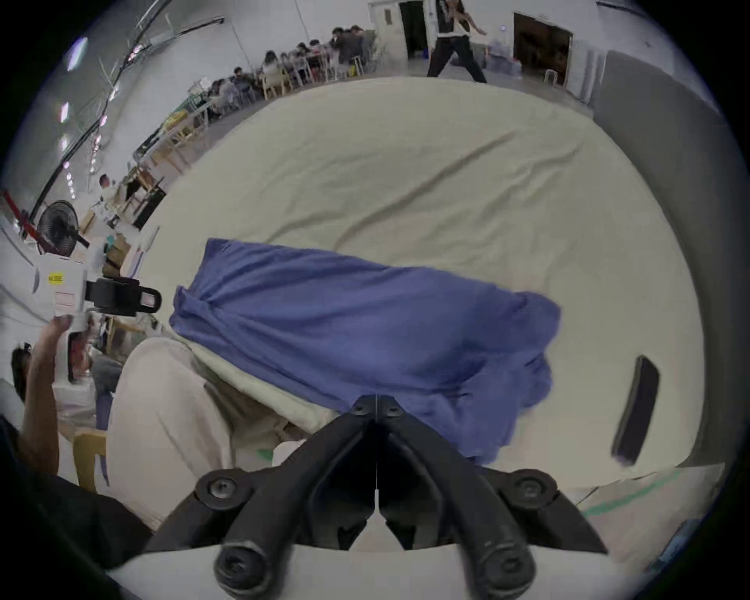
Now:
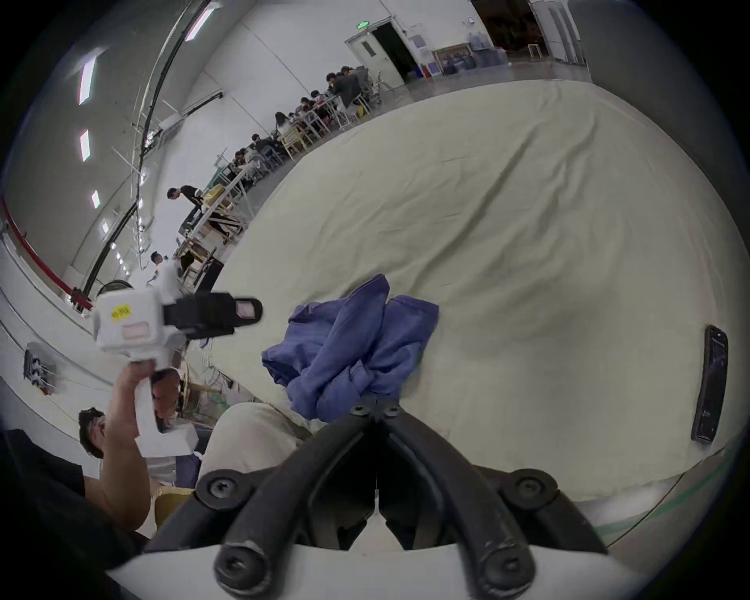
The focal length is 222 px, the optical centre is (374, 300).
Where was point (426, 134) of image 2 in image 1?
[404, 106]
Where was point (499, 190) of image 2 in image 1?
[454, 171]
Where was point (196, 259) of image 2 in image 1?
[142, 187]
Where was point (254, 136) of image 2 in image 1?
[237, 69]
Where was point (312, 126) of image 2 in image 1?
[298, 73]
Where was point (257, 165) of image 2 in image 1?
[230, 98]
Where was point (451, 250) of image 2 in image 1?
[388, 213]
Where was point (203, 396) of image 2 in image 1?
[127, 336]
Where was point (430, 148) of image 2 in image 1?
[402, 119]
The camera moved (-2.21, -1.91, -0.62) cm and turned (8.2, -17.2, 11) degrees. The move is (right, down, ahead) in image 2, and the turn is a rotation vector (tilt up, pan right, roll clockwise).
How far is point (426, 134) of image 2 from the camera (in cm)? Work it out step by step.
In image 1: (404, 106)
Lens distortion: too large to triangulate
Depth by eye ≈ 57.9 cm
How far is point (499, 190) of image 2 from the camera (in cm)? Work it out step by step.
In image 1: (454, 171)
Lens distortion: too large to triangulate
Depth by eye ≈ 32.8 cm
